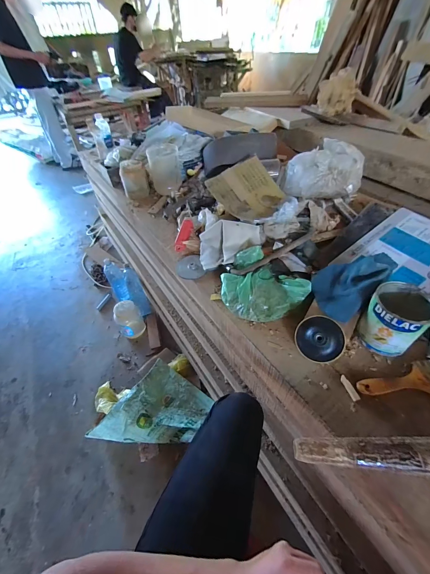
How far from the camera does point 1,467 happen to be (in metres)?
0.95

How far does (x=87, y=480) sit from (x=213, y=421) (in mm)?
696

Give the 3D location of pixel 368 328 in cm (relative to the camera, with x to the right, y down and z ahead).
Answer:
(30.3, 8.2, 48.6)

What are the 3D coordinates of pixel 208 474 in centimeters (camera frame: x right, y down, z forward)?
(-1.2, 36.4, 48.0)

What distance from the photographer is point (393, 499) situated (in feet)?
1.14

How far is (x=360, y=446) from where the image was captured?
0.35m

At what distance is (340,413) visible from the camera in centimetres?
42.1

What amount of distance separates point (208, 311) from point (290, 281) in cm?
23.9

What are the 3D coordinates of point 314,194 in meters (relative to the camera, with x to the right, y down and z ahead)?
(0.315, -0.293, 0.785)

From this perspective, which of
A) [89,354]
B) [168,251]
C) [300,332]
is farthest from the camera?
[89,354]

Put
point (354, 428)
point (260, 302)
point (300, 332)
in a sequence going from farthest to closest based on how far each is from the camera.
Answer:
point (260, 302)
point (300, 332)
point (354, 428)

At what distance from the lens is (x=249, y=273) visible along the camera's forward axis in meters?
0.61

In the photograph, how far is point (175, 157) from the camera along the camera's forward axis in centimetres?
90.4

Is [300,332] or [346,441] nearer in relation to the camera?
[346,441]

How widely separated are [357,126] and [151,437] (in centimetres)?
161.0

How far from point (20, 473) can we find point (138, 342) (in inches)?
25.33

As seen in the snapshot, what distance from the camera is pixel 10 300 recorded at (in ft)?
5.03

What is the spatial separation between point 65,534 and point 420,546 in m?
0.99

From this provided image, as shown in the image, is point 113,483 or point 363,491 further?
point 113,483

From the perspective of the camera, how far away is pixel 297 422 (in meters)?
0.51

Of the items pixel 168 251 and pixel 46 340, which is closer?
pixel 168 251

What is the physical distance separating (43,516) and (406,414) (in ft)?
3.75

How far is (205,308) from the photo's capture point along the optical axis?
703 mm
